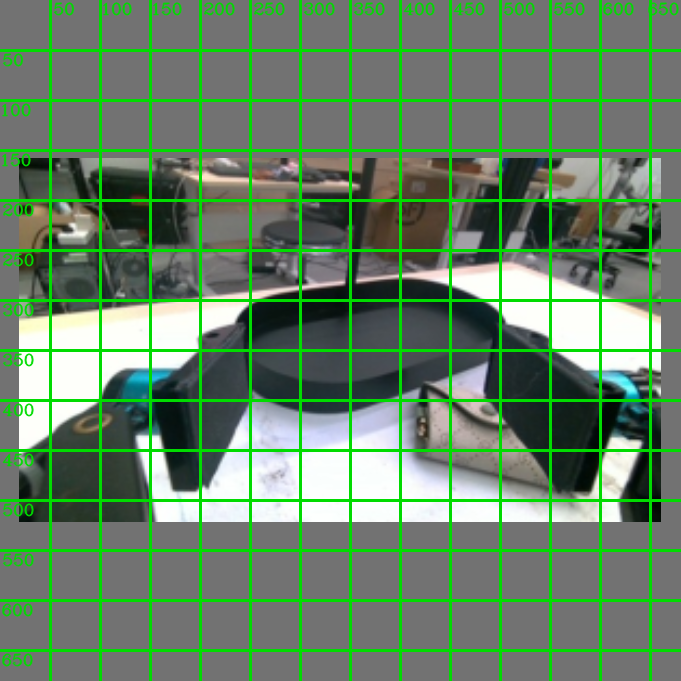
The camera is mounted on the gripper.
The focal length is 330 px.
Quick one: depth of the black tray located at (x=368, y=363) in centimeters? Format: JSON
{"value_cm": 31.2}
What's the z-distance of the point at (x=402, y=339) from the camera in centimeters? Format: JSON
{"value_cm": 36.0}
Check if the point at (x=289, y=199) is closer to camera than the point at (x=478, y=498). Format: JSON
{"value": false}
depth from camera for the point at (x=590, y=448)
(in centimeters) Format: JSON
{"value_cm": 6.9}
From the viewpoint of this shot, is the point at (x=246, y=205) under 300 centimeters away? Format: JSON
{"value": true}
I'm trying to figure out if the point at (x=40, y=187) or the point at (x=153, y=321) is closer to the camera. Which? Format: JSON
{"value": "point at (x=153, y=321)"}
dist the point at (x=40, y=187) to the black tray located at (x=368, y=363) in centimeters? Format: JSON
{"value_cm": 272.5}
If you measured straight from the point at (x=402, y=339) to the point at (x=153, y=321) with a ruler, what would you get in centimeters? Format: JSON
{"value_cm": 26.2}
